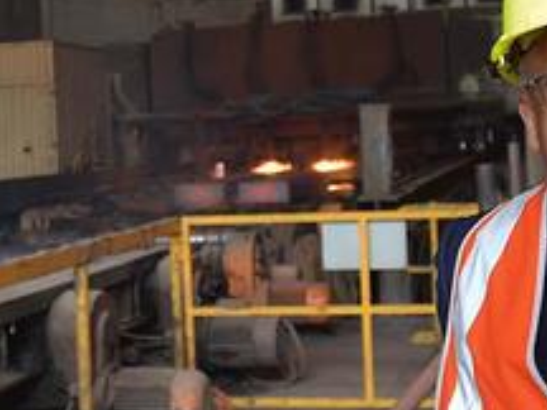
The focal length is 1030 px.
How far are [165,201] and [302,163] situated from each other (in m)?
2.26

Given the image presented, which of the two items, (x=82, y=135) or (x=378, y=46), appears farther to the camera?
(x=82, y=135)

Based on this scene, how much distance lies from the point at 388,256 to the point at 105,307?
1.94 metres

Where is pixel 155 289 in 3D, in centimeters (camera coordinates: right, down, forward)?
(-84, 62, 766)

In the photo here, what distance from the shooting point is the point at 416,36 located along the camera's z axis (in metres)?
14.9

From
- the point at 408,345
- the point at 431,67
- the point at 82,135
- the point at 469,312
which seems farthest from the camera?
the point at 82,135

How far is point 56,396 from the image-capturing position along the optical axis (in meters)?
6.19

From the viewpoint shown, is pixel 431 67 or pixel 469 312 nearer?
pixel 469 312

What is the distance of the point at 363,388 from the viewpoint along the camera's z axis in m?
7.29

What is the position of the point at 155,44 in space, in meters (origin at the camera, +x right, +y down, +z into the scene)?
(-1.71, -2.39, 15.91)

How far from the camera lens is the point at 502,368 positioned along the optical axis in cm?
144

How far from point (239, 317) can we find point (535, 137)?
6173 millimetres

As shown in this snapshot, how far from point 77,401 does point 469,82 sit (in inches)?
393

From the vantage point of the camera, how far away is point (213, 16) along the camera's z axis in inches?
971

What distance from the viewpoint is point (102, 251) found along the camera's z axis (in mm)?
5926

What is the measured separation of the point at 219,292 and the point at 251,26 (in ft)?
24.9

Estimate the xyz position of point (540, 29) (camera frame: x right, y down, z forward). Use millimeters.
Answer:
(402, -265, 1523)

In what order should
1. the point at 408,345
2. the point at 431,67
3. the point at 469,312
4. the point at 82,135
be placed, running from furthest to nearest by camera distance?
the point at 82,135 > the point at 431,67 > the point at 408,345 > the point at 469,312

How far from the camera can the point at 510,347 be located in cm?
144

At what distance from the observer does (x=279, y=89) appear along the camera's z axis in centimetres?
1524

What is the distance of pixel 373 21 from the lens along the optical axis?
1516 cm

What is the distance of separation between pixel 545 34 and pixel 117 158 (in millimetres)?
14345
